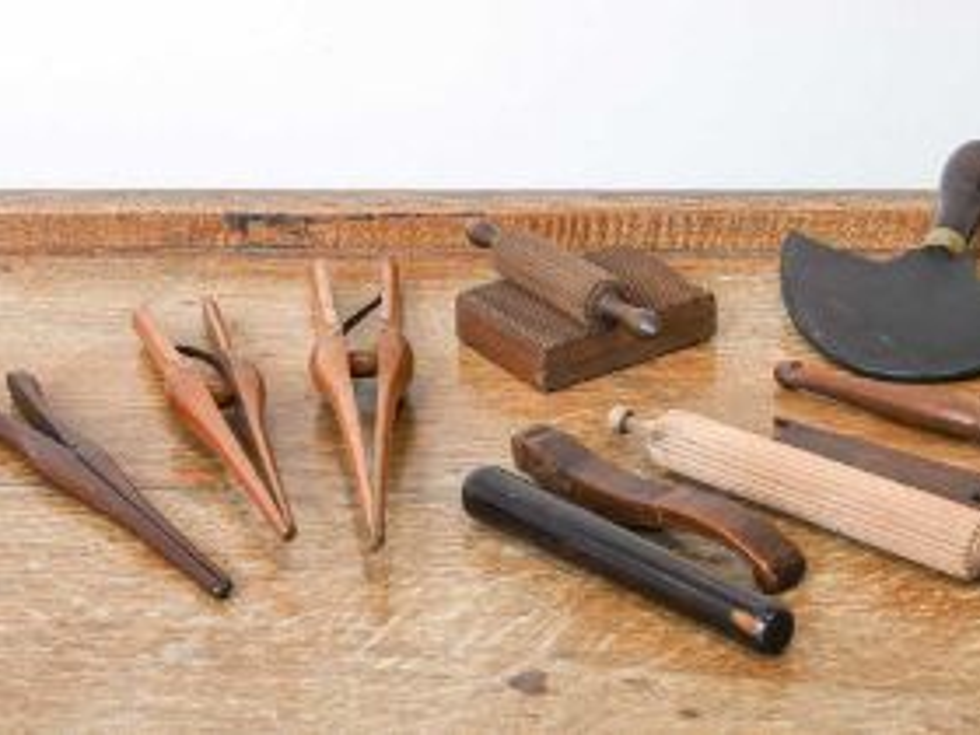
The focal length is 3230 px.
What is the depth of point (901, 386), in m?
2.090
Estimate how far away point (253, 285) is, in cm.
235.5
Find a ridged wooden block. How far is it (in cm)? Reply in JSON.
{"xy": [575, 341], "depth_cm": 213.2}
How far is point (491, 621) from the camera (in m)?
1.817
